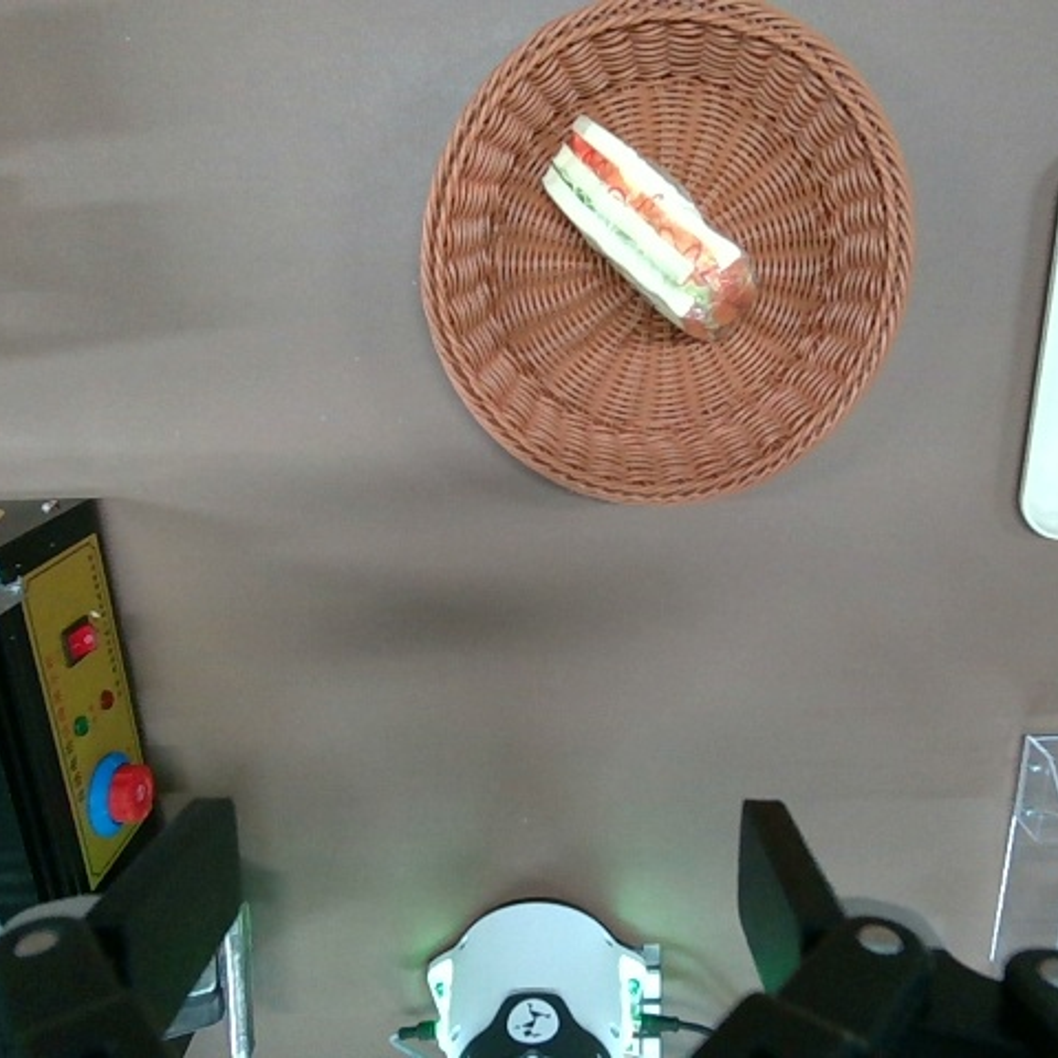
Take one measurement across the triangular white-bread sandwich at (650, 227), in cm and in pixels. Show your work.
Physical size ~ 5.2 cm
Edges: (613, 266), (682, 195)
Size in the image = sqrt((682 - 613)**2 + (266 - 195)**2) = 99 px
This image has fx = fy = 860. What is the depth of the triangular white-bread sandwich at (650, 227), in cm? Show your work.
Distance from the camera = focal length * physical size / size in the image = 860 * 5.2 / 99 = 45.2 cm
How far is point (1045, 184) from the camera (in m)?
0.550
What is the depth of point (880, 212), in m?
0.510
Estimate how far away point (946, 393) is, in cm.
59.2
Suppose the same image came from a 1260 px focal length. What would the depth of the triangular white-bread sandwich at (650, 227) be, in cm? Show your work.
Distance from the camera = focal length * physical size / size in the image = 1260 * 5.2 / 99 = 66.2 cm
